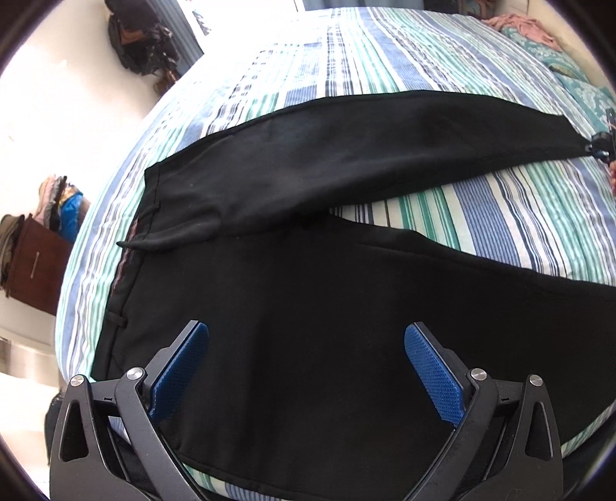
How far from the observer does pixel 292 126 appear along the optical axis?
27.3cm

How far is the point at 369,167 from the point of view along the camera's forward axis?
0.206 metres

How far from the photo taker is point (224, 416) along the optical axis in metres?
0.147

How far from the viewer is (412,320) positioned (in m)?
0.148

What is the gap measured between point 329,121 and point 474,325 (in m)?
0.268

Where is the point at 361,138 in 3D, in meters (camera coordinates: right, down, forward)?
(0.063, -0.130, 0.236)

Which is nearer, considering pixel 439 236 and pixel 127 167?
pixel 439 236

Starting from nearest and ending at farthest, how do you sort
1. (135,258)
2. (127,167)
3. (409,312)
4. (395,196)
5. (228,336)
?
(409,312), (228,336), (395,196), (135,258), (127,167)

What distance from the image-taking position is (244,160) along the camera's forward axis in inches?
10.20

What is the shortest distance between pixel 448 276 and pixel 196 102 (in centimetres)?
58.6

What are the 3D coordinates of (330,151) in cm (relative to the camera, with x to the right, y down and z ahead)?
(2.8, -10.9, 23.2)

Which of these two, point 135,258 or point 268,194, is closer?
point 268,194

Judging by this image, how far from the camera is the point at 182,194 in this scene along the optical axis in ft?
0.860

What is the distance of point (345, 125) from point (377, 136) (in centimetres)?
4.4

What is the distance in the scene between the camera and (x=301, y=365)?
15.3 centimetres

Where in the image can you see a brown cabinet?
(34, 265)

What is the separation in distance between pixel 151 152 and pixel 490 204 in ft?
1.841

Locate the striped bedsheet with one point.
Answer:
(481, 215)

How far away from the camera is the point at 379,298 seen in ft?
0.521
